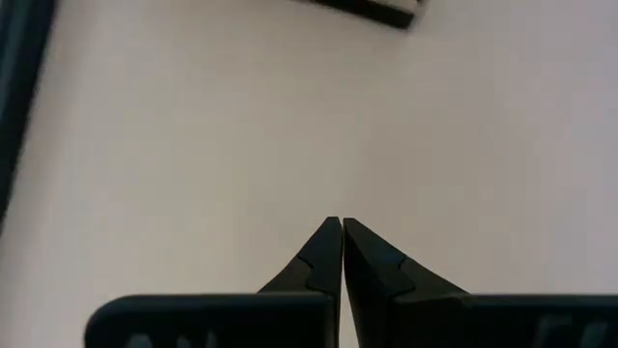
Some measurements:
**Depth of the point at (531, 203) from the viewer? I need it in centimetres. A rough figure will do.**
17 centimetres

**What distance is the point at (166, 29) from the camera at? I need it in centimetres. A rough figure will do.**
20 centimetres

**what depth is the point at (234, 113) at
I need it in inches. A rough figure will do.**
8 inches

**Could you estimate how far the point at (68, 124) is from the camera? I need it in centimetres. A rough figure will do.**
21 centimetres

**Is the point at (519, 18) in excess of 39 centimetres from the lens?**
no

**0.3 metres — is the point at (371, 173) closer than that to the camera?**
yes

